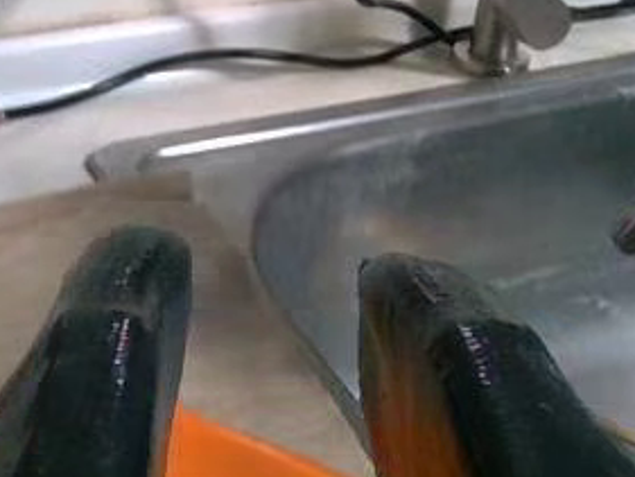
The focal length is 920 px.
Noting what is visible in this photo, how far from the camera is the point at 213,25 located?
20.11 inches

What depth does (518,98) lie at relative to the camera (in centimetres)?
53.3

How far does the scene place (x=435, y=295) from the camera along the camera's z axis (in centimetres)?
8.8

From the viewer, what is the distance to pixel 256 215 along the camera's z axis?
1.326 feet

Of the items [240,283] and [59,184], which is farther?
[59,184]

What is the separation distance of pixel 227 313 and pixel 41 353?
0.817 feet

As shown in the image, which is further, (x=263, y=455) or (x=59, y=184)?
(x=59, y=184)

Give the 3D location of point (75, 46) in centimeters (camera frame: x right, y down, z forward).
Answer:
(-12.8, -10.2, 47.1)

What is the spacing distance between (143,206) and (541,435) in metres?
0.320

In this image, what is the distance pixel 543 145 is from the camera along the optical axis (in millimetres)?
547

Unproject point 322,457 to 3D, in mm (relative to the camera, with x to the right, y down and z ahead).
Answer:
(1, 64, 271)

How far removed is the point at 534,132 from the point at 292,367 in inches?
11.32

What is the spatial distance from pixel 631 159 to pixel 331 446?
14.89 inches

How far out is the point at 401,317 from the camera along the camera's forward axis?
0.088m

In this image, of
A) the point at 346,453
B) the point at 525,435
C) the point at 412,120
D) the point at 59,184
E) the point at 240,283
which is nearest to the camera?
the point at 525,435

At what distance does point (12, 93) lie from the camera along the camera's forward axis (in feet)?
1.490

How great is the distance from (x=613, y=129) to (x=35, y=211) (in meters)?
0.357

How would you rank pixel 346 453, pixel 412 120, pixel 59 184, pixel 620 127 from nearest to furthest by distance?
1. pixel 346 453
2. pixel 59 184
3. pixel 412 120
4. pixel 620 127

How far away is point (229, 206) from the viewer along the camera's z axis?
0.403m

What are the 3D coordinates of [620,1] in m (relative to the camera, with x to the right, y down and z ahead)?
(0.206, -0.163, 0.654)

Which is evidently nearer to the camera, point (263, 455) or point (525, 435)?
point (525, 435)

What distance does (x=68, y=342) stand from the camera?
0.074 meters

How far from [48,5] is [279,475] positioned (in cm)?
35.3
